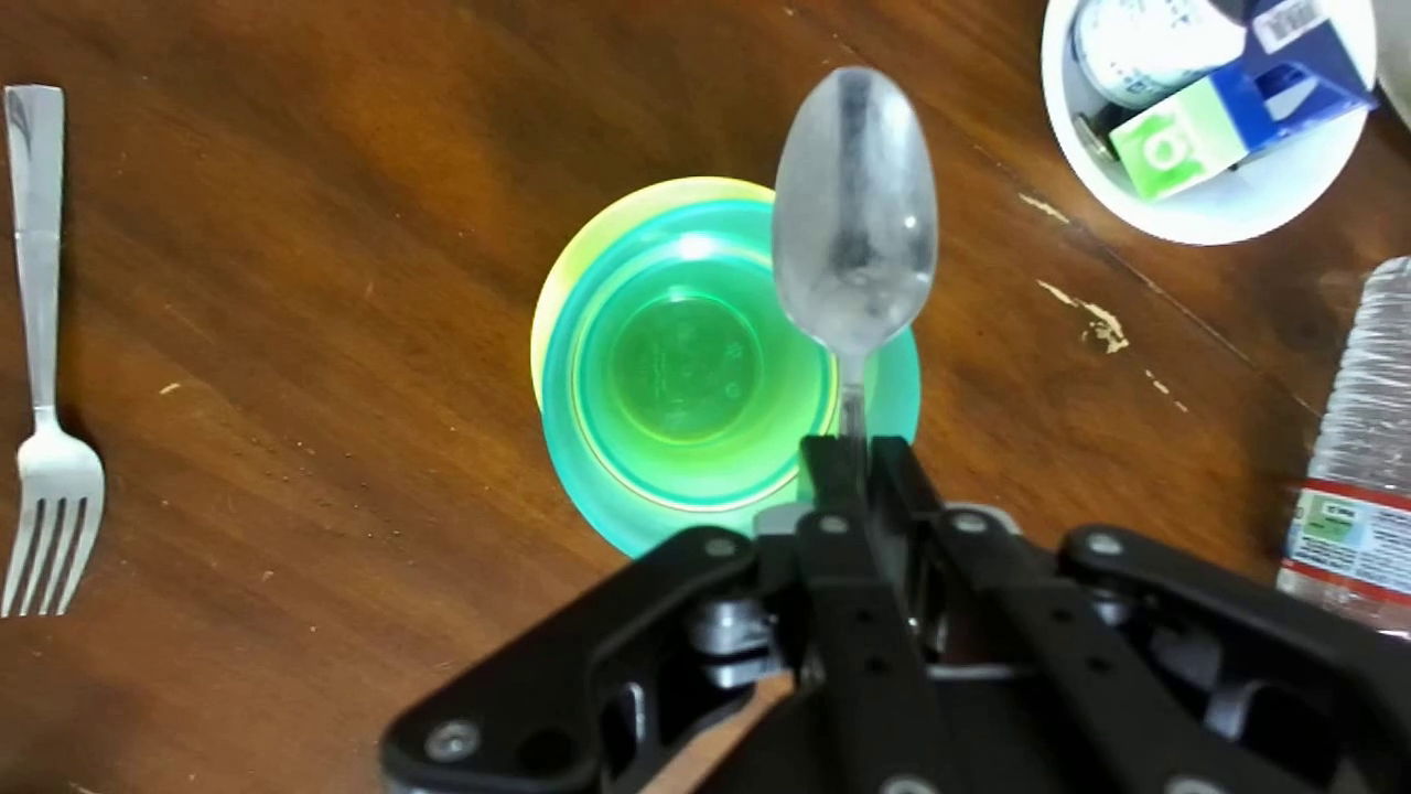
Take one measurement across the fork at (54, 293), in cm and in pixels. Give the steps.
Real span: about 19.1 cm
Opposite edges: (52, 616), (56, 88)
Apparent span = sqrt((56 - 52)^2 + (616 - 88)^2) = 528 px
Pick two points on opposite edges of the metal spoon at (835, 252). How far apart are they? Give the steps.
Real span: about 3.6 cm
Opposite edges: (772, 252), (937, 252)
Apparent span = 937 - 772 = 165 px
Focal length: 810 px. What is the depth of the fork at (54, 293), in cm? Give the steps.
Depth = focal length * real span / apparent span = 810 * 19.1 / 528 = 29.3 cm
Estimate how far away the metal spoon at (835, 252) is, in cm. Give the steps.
Depth = focal length * real span / apparent span = 810 * 3.6 / 165 = 17.7 cm
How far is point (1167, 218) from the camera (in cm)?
31.0
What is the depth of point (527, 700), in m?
0.09
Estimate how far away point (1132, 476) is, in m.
0.35
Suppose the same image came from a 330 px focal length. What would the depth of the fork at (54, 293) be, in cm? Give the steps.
Depth = focal length * real span / apparent span = 330 * 19.1 / 528 = 11.9 cm
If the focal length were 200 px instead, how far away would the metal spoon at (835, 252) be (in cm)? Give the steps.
Depth = focal length * real span / apparent span = 200 * 3.6 / 165 = 4.4 cm
